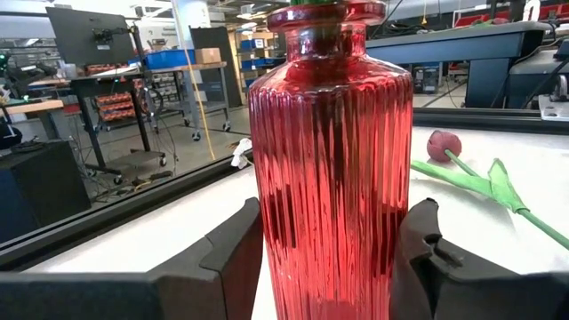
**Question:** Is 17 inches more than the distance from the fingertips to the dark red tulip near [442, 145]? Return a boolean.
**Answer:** true

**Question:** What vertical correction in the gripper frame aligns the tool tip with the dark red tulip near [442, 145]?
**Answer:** down by 1.2 inches

